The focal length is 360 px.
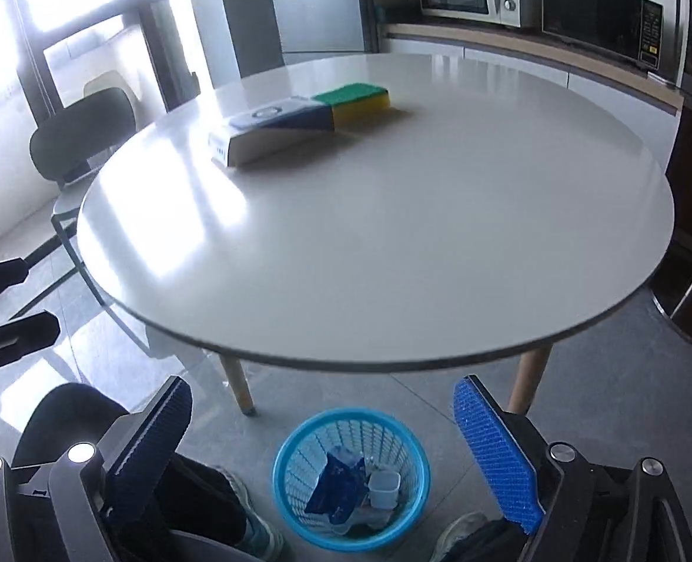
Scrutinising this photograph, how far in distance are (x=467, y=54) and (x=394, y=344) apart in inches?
50.51

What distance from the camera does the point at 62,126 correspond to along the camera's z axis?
1.06 meters

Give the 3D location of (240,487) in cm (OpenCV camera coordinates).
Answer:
(-25.0, 50.0, 74.8)

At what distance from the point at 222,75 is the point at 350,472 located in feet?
6.46

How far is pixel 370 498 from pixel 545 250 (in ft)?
2.06

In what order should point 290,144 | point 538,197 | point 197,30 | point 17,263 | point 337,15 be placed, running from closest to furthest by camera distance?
point 17,263
point 538,197
point 290,144
point 337,15
point 197,30

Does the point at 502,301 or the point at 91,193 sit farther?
the point at 91,193

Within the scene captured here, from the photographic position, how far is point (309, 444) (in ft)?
2.14

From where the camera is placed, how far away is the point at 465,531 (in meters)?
0.60

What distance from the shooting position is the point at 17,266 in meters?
0.17

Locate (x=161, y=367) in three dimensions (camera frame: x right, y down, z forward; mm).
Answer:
(-595, 283, 1046)

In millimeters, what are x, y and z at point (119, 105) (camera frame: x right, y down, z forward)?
(-922, -733, 1152)

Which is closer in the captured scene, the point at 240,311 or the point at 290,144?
the point at 240,311

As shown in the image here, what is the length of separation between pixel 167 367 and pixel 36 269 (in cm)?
137.8

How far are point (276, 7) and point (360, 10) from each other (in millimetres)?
467

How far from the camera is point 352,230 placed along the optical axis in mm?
242

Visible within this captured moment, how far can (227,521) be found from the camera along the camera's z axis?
554mm

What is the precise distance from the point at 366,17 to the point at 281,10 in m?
0.44

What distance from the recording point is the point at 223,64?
1.61 metres

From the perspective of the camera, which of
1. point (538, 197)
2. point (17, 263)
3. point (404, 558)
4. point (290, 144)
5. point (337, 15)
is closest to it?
point (17, 263)

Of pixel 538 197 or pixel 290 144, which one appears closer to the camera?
pixel 538 197

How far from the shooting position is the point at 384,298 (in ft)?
0.64

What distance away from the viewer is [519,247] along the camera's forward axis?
0.21 meters
